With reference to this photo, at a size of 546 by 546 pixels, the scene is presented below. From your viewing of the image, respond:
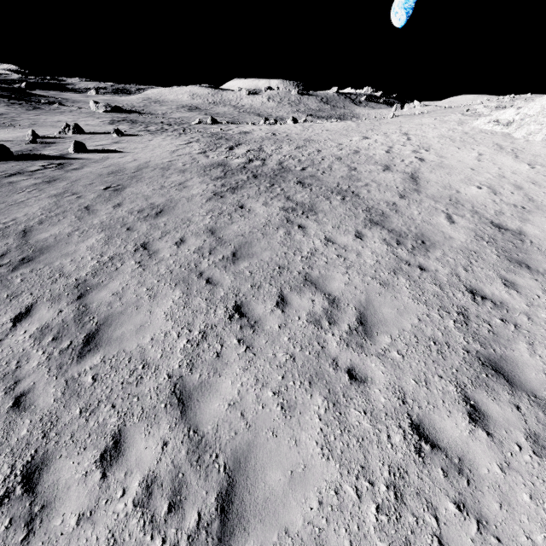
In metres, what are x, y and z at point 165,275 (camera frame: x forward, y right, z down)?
(7.26, -2.87, 0.08)

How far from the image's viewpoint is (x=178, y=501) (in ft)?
12.1

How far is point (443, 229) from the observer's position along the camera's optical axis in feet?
30.4

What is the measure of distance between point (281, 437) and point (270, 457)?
33 cm

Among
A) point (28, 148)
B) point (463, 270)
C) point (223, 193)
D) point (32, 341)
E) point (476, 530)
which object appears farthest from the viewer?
point (28, 148)

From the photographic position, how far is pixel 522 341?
5648mm

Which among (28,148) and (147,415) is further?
(28,148)

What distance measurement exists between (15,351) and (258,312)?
16.0ft

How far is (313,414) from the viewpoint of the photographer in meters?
4.55

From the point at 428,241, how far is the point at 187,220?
821cm

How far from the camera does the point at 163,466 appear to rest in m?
3.99

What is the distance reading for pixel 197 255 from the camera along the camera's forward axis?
8070 mm

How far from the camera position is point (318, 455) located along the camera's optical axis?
161 inches

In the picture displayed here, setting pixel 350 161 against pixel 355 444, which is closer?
pixel 355 444

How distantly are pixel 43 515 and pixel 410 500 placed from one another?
15.9 ft

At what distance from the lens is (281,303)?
21.7ft

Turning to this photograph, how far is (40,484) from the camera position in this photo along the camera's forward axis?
12.4 ft

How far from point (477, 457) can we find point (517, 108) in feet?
77.4

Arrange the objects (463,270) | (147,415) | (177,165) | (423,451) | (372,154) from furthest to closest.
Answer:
(372,154) > (177,165) > (463,270) > (147,415) > (423,451)

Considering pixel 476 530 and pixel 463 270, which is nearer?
pixel 476 530

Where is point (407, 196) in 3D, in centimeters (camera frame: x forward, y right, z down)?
(1165, 573, -326)

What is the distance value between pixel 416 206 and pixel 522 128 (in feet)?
42.6

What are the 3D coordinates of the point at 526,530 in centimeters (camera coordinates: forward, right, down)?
(345, 321, 325)
